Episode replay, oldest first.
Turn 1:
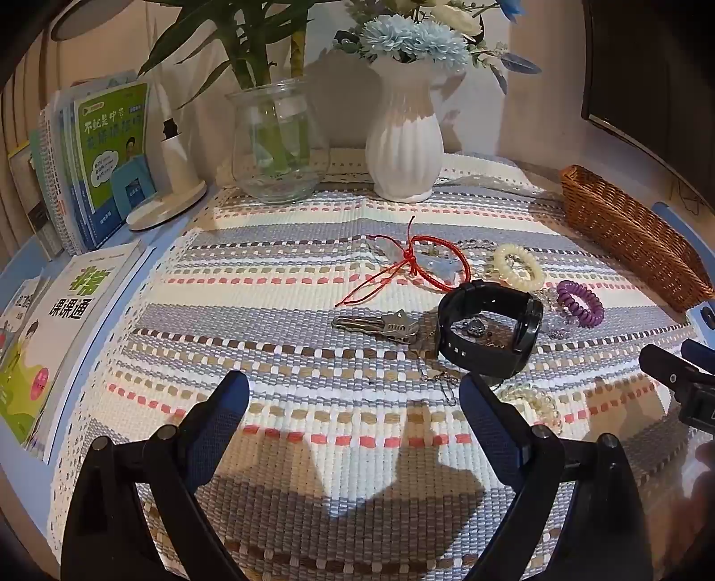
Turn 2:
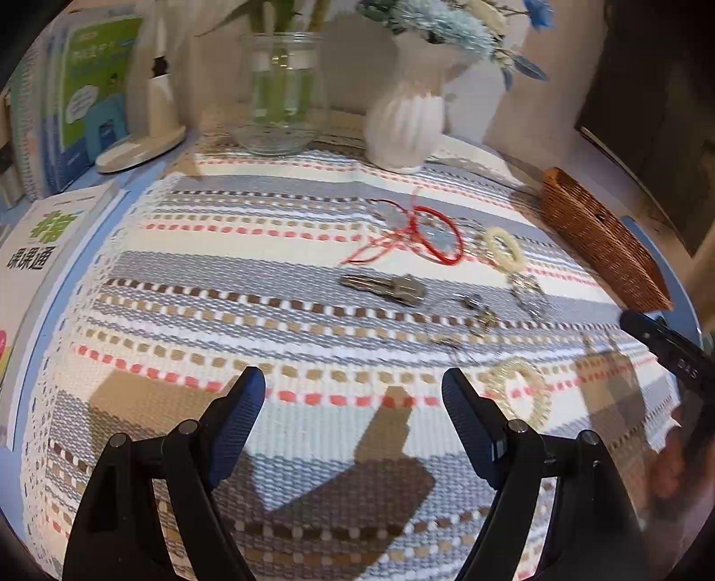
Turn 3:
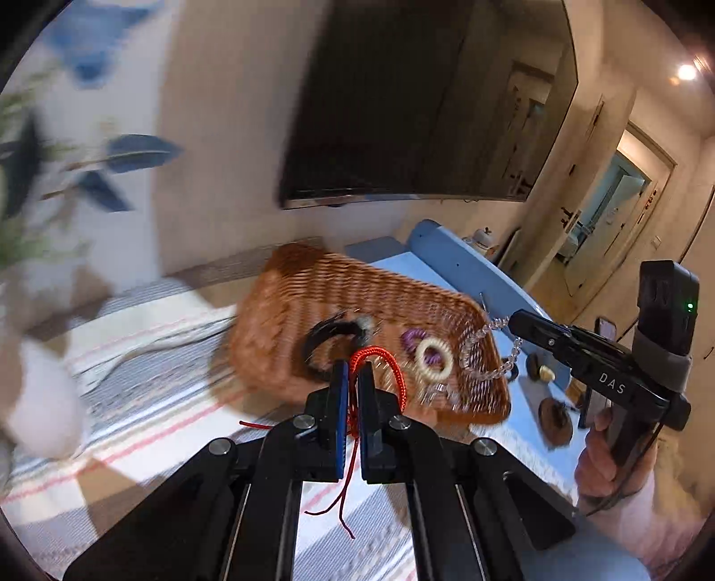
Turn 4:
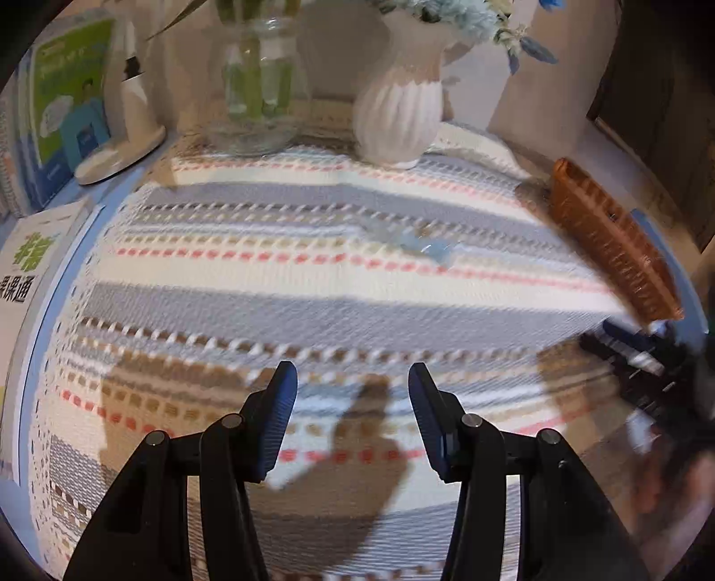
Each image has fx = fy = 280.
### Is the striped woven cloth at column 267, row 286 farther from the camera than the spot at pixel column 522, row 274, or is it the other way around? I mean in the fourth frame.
spot at pixel column 522, row 274

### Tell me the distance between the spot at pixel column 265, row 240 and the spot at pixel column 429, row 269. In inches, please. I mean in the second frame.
5.0

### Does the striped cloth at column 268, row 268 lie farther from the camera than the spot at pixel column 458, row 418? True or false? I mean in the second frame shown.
true

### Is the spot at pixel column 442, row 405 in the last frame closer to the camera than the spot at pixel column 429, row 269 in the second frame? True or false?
true

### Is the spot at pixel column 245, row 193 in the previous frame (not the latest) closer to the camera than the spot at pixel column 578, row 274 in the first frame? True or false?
false

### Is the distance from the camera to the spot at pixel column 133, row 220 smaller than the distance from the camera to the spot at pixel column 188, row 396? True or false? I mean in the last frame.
false

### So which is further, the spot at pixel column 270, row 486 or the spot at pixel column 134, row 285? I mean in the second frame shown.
spot at pixel column 134, row 285

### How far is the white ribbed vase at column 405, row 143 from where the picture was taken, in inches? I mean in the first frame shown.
10.0

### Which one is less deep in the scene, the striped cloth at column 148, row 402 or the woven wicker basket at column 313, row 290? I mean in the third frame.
striped cloth

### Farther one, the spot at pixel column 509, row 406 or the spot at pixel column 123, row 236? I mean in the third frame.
spot at pixel column 509, row 406

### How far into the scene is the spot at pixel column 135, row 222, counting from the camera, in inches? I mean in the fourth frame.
7.1

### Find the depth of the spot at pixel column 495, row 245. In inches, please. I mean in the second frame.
9.8

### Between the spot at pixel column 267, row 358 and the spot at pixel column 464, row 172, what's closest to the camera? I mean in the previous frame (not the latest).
spot at pixel column 267, row 358

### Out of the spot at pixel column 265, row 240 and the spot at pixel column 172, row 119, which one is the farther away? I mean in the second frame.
spot at pixel column 172, row 119

